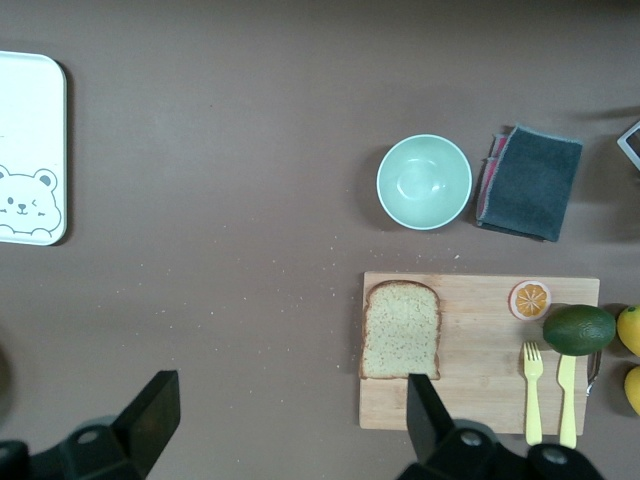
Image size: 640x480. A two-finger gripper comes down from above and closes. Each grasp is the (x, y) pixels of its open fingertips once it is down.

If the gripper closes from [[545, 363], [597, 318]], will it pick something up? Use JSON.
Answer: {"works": false, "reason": "finger_hits_object"}

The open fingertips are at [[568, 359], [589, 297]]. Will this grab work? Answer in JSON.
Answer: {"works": true}

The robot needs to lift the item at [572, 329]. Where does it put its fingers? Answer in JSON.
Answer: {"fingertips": [[558, 357], [592, 299]]}

